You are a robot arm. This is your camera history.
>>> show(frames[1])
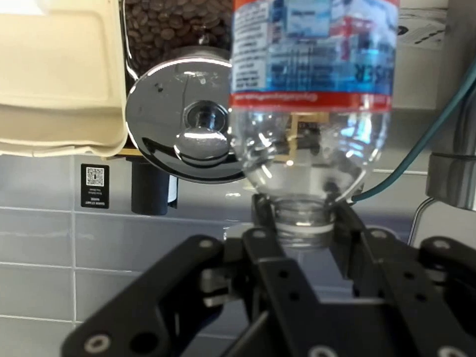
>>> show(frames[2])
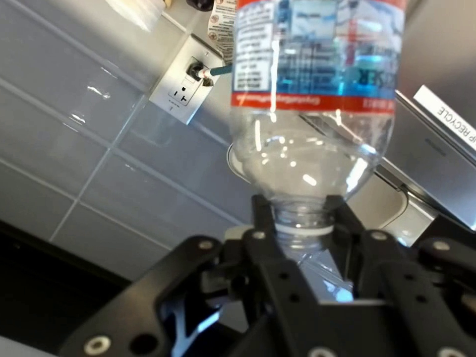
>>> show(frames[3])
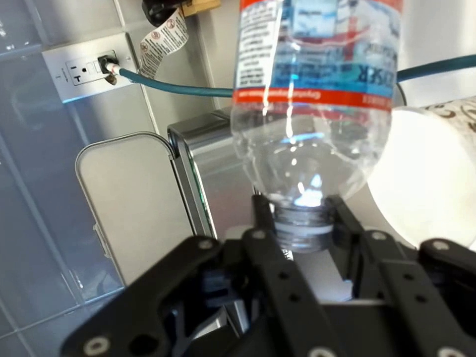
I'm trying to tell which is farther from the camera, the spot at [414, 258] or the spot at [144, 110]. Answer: the spot at [144, 110]
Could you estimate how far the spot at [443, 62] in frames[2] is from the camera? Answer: 29.5 centimetres
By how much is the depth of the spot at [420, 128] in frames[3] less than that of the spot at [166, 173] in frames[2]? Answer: 38.5 centimetres
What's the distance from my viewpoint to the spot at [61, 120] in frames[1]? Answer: 34.8 centimetres
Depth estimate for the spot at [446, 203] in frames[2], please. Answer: 34.2 centimetres
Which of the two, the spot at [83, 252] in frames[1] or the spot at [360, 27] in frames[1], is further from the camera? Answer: the spot at [83, 252] in frames[1]
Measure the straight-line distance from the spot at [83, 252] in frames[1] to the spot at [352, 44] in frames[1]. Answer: 62.2 centimetres
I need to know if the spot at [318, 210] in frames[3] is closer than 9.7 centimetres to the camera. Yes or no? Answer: no
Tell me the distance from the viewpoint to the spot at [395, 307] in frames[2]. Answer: 8.7 centimetres
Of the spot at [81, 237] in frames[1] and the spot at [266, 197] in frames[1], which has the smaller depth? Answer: the spot at [266, 197] in frames[1]
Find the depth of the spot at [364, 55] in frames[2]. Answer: 13.2 centimetres
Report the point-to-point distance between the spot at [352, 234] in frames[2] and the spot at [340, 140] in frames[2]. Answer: 3.6 centimetres
